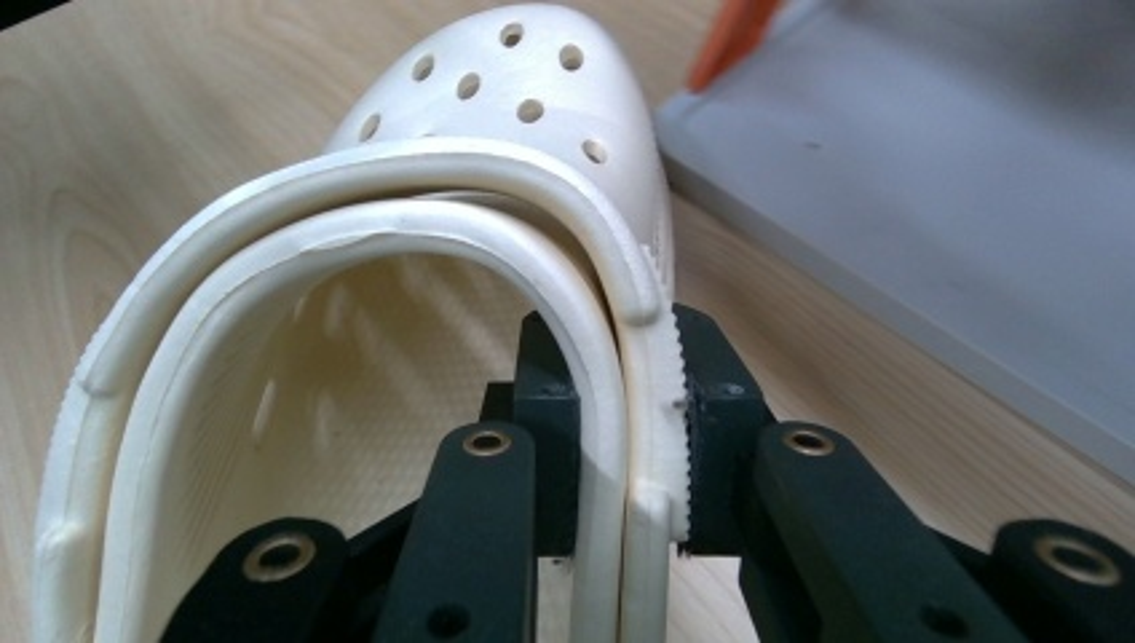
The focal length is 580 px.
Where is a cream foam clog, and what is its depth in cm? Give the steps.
Pixel: (258, 317)
Edge pixels: (105, 322), (673, 322)
Span in the image = 673 - 105 = 568 px
Physical span ≈ 7.8 cm
Distance from the camera = focal length · physical span / span in the image = 580 · 7.8 / 568 = 8.0 cm
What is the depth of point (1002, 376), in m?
0.156
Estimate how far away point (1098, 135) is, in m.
0.192
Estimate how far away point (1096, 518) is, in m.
0.142
